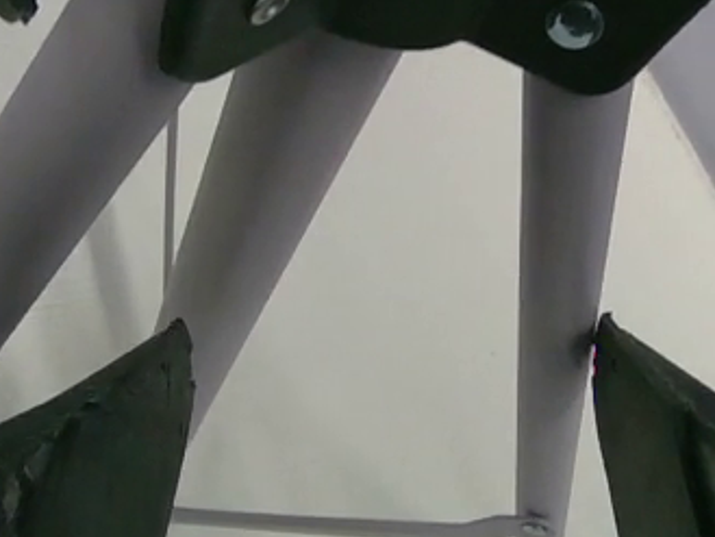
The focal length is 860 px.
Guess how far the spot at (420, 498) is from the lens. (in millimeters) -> 352 mm
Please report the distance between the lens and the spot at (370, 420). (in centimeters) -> 36.1 cm
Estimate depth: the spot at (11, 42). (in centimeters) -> 39.0 cm
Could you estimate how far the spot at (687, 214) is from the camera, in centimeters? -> 47.6 cm
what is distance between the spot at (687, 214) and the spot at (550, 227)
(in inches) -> 14.6 in
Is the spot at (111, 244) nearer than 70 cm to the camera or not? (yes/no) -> yes
